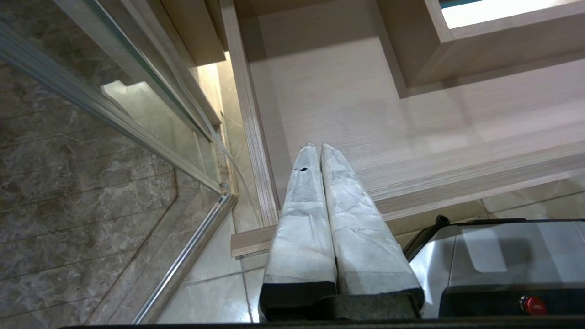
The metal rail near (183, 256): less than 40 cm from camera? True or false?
false
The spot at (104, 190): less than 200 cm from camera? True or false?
true
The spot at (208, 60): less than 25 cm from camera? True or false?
false
